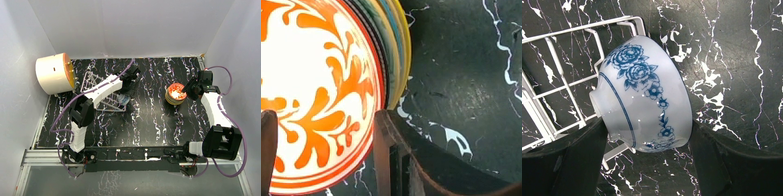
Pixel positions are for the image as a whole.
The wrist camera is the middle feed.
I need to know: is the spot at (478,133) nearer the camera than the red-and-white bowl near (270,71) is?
No.

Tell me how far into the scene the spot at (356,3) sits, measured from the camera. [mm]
Around 158 mm.

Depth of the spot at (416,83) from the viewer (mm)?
Around 273 mm.

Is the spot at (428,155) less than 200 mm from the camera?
Yes.

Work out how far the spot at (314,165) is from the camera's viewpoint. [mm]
Around 190 mm.

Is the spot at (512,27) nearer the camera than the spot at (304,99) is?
No.

